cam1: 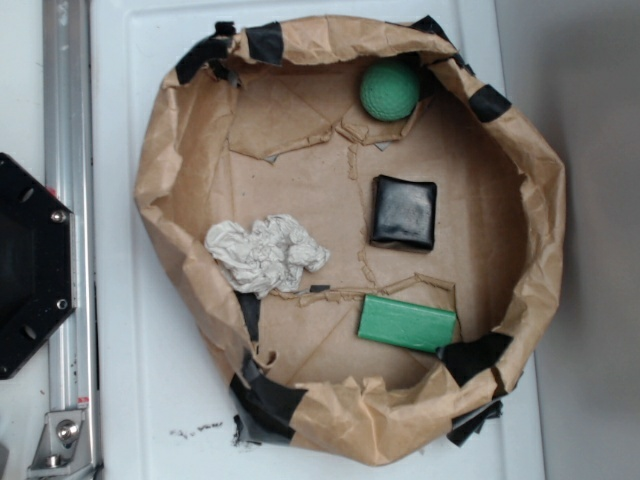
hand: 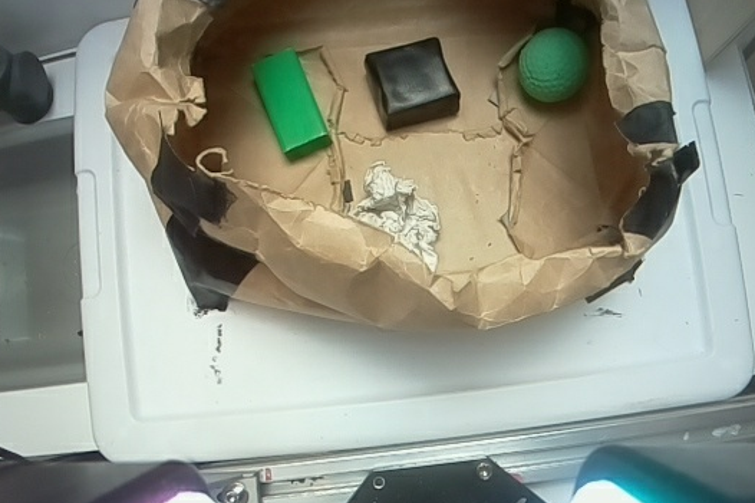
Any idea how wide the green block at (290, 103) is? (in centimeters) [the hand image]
3.1 centimetres
